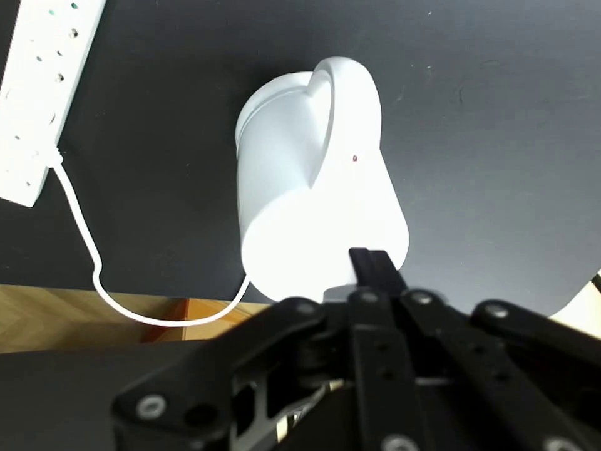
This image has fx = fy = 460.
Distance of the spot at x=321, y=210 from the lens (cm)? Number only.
30
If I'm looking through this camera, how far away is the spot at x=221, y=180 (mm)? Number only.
495
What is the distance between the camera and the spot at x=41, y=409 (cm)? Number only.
82
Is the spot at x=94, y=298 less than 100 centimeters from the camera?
no
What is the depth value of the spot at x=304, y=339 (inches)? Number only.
4
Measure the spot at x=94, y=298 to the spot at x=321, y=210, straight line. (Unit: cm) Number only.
164
